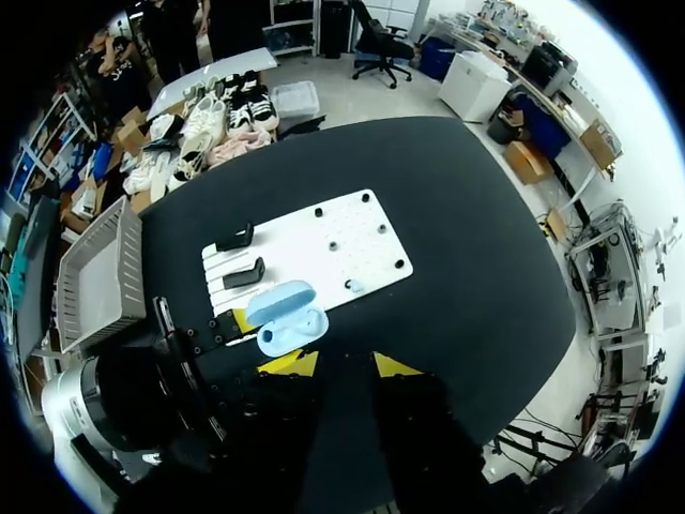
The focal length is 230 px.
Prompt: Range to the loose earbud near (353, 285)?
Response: 0.283 m

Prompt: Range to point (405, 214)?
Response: 0.364 m

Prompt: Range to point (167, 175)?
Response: 0.586 m

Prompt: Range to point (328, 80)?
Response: 1.669 m

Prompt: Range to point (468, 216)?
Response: 0.378 m

